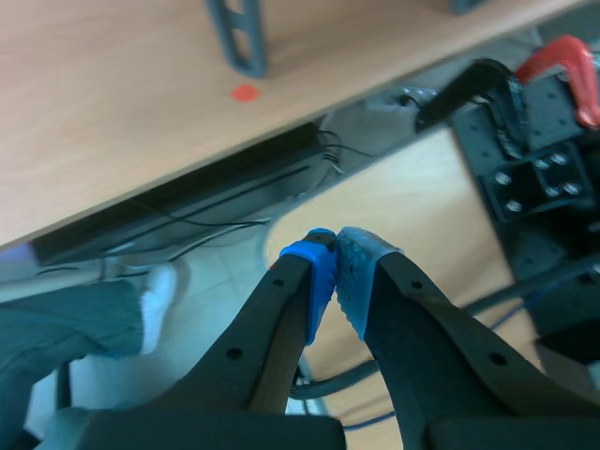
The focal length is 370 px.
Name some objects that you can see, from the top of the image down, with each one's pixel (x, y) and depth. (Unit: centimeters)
1. red clamp: [570, 52], 37.2 cm
2. black clamp: [489, 80], 37.1 cm
3. red diamond sticker: [244, 93], 39.6 cm

